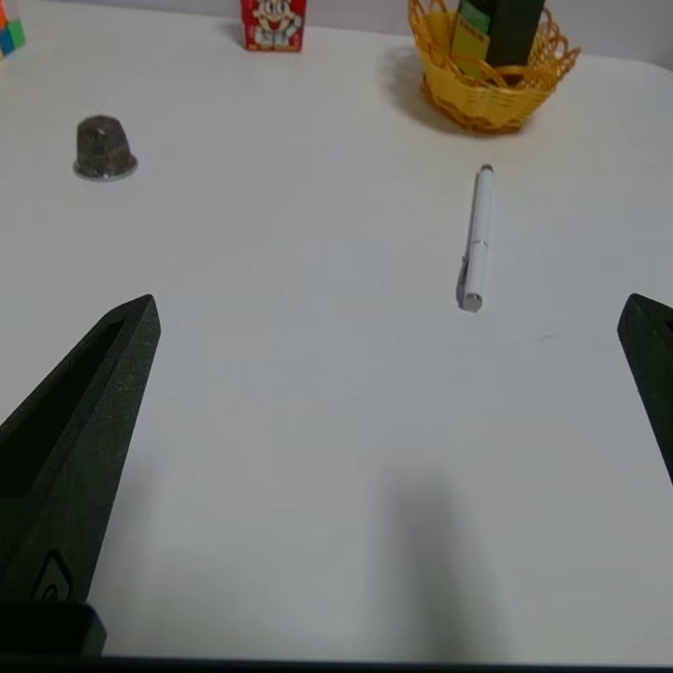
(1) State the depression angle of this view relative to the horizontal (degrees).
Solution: 43
